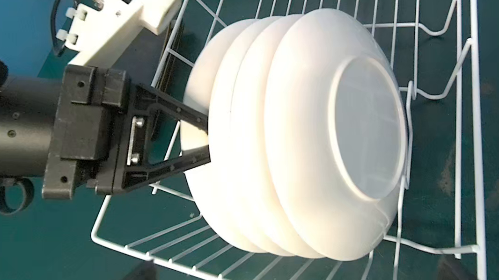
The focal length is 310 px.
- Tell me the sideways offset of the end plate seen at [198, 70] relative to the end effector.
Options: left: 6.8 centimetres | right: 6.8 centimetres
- left: 6.8 centimetres
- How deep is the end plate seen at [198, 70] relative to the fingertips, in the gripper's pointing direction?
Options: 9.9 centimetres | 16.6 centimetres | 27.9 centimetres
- 16.6 centimetres
